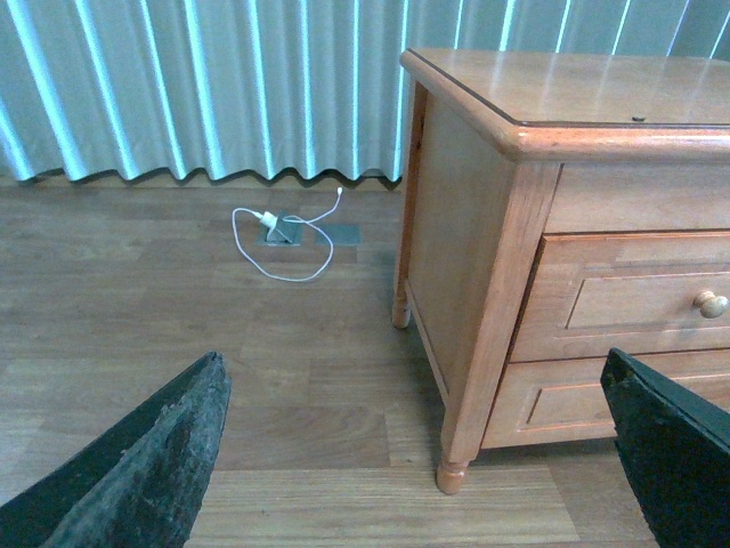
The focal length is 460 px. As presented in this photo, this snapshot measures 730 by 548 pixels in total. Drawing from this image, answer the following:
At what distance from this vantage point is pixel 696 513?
2.93 inches

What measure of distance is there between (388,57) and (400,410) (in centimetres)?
102.0

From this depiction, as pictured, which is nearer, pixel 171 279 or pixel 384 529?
pixel 384 529

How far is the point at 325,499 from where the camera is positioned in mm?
625

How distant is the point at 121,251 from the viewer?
1129 mm

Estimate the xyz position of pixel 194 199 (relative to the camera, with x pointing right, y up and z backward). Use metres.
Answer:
(-0.523, 0.249, -1.395)

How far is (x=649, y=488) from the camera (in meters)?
0.09

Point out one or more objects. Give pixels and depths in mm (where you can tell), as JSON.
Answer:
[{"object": "floor", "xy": [172, 321], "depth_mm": 926}, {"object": "white cable", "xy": [267, 217]}]

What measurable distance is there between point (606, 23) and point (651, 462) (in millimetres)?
1511

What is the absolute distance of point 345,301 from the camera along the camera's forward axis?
100.1cm

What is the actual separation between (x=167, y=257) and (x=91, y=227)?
0.945 ft

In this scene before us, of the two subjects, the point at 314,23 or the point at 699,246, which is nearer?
the point at 699,246

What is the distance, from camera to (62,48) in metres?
1.24

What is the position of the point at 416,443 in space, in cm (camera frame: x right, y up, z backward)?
(8.1, -25.3, -70.5)

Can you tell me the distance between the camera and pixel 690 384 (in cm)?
53.3

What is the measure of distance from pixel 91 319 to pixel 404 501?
2.354ft

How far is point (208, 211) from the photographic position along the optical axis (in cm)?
133.4

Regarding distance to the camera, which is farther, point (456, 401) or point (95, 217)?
point (95, 217)
